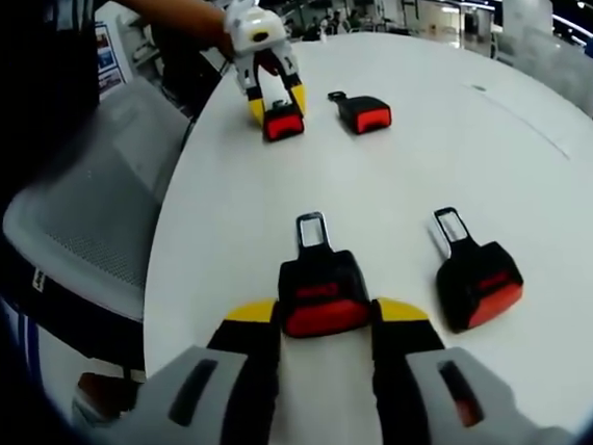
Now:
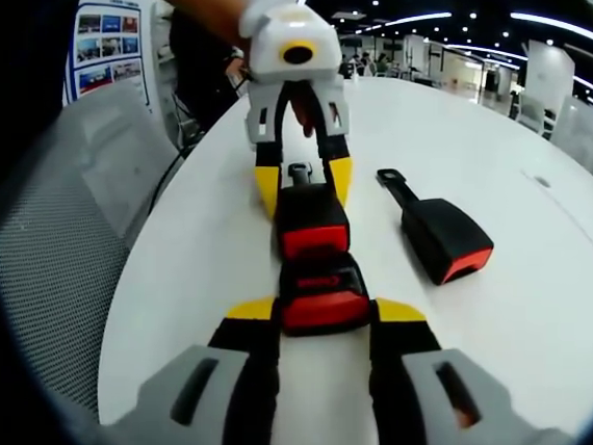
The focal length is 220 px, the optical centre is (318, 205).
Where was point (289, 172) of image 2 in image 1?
[273, 104]
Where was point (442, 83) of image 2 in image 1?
[420, 30]
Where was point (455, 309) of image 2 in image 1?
[372, 145]
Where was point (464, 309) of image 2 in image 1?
[379, 145]
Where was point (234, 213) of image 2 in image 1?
[239, 134]
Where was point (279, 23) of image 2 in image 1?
[246, 22]
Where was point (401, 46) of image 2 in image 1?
[371, 0]
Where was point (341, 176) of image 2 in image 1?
[299, 95]
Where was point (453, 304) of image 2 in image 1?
[370, 143]
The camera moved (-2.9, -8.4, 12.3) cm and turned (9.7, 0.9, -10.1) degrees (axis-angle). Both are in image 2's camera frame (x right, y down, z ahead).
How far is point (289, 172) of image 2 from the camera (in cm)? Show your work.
In image 1: (273, 104)
Lens distortion: too large to triangulate
Depth by eye ≈ 25.3 cm
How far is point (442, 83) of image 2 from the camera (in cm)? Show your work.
In image 1: (420, 30)
Lens distortion: too large to triangulate
Depth by eye ≈ 457.2 cm
